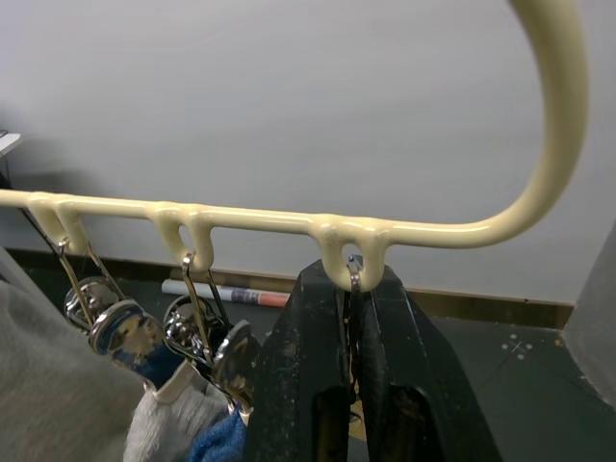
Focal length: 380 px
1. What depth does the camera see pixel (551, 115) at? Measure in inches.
About 2.4 in.
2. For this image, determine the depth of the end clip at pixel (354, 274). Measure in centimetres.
Roughly 8.0 cm.
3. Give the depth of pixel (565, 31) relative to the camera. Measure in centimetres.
I'd estimate 5.4 cm.
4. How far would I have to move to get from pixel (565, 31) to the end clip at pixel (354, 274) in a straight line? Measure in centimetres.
I get 5.4 cm.
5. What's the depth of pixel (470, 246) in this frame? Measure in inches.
Somewhere near 2.7 in.
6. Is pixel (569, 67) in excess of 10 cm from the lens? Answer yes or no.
No
